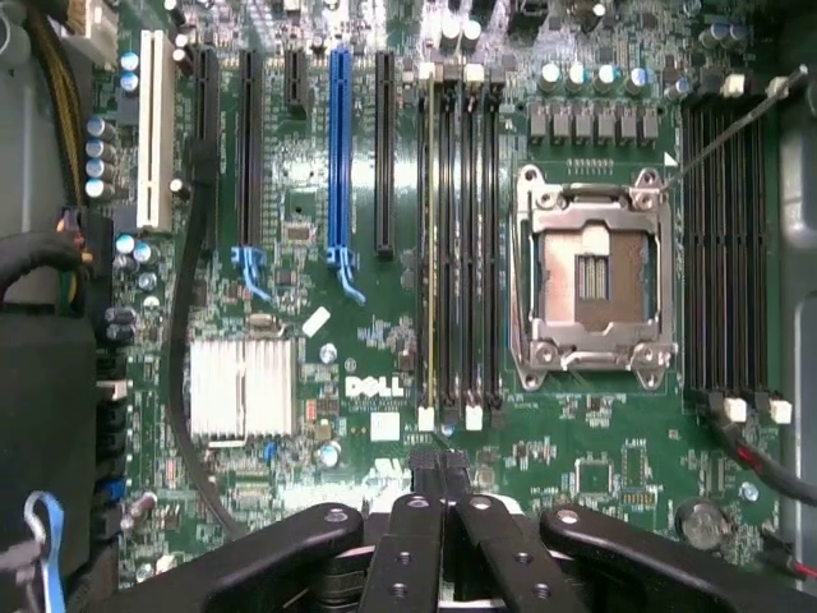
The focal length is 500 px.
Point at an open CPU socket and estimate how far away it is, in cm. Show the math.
Position in the image: (594, 273)
Endpoints: (591, 185), (593, 370)
Size in pixels = √((593 - 591)² + (370 - 185)²) = 185 px
Actual size ≈ 8.4 cm
Distance from the camera = focal length · actual size / size in pixels = 500 · 8.4 / 185 = 22.7 cm
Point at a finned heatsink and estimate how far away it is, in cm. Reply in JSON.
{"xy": [243, 387], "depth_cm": 22.1}
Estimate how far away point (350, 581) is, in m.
0.095
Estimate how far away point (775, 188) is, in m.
0.238
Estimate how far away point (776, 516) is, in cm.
23.3
